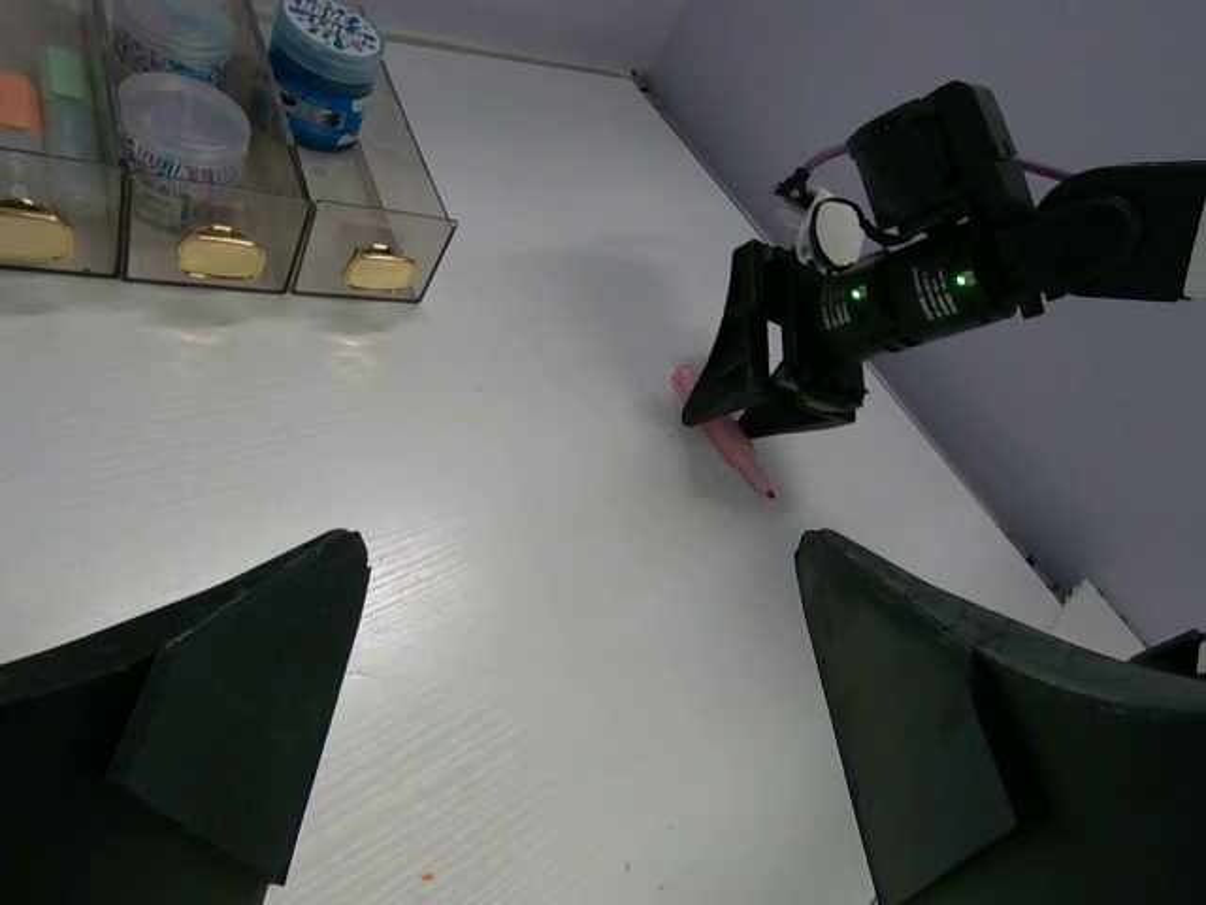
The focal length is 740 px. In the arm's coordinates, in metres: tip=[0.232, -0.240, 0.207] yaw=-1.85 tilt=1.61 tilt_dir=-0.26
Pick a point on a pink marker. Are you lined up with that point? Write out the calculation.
Pink marker: pixel (722, 432)
Where the gripper would land if lowered vertically: (347, 806)
Error right in the picture ≈ 0.194 m
Error up in the picture ≈ 0.270 m
Picture right, in the arm's axes = (cos(yaw), sin(yaw)) = (cos(-1.85), sin(-1.85)) = (-0.276, -0.961)
Picture up, in the arm's axes = (-sin(yaw), cos(yaw)) = (0.961, -0.276)
Move = error right · picture right + error up · picture up = 0.194 · (-0.276, -0.961) + 0.270 · (0.961, -0.276) = (0.206, -0.261) m
New position = tip + move = (0.232, -0.240) + (0.206, -0.261) = (0.438, -0.501) m
Length of the move = √(0.206² + (-0.261)²) = 0.333 m
Lined up (within 0.02 m)? 0.333 ≥ 0.02, so no
